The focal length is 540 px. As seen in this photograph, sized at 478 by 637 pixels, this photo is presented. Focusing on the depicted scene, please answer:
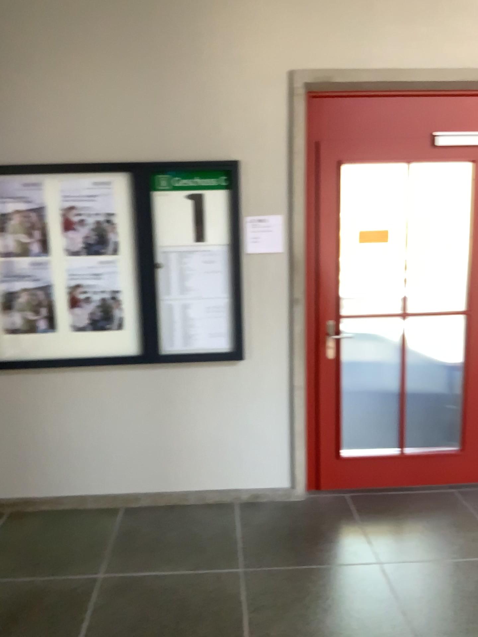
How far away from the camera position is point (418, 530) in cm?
288

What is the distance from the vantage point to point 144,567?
103 inches

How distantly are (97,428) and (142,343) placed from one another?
1.90 ft

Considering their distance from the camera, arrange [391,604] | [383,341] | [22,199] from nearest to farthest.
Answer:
[391,604], [22,199], [383,341]

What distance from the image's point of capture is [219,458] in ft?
10.6

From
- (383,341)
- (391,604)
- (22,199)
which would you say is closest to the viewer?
(391,604)

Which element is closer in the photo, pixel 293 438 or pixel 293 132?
pixel 293 132

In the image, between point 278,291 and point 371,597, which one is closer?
point 371,597

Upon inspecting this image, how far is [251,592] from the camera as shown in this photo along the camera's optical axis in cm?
243

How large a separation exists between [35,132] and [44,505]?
214 centimetres

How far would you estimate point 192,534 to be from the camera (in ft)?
9.47

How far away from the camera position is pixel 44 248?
2992mm

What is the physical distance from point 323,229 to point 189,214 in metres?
0.78

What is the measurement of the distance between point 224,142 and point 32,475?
224 cm

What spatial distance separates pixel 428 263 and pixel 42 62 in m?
2.41

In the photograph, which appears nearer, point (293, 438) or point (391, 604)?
point (391, 604)

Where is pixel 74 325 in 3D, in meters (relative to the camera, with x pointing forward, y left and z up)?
(3.06, 0.93, -0.08)

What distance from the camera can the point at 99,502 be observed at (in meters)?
3.20

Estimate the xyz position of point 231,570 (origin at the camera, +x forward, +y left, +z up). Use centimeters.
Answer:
(259, 3, -125)

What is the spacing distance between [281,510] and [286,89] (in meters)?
2.38

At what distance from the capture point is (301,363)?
3.21 m

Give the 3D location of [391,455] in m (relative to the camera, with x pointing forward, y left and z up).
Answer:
(3.35, -0.95, -0.90)

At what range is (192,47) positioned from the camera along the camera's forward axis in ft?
9.41
